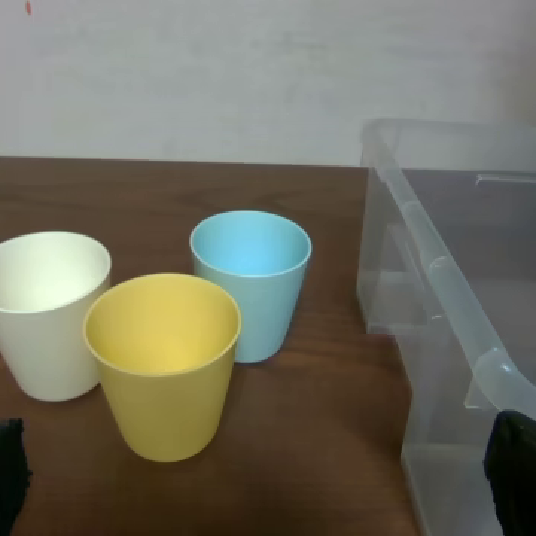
### Is the container at column 509, row 209 still farther away than 0.58 meters along the line the tool tip is pointing? Yes or no?
No.

### What about the yellow cup at column 163, row 322, within 0.1 meters of the jaw tips? Yes or no?
No.

### Lateral shift needed to align the end effector with the container at column 509, row 209, in m? Roughly is fine. Count right as positive.
+0.20

